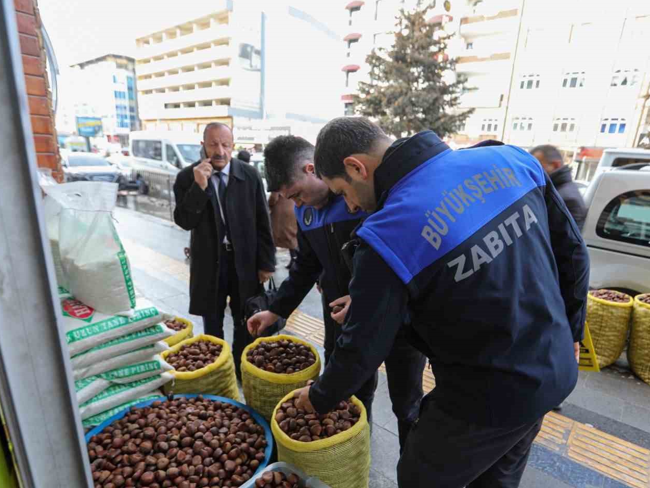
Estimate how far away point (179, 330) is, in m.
2.90
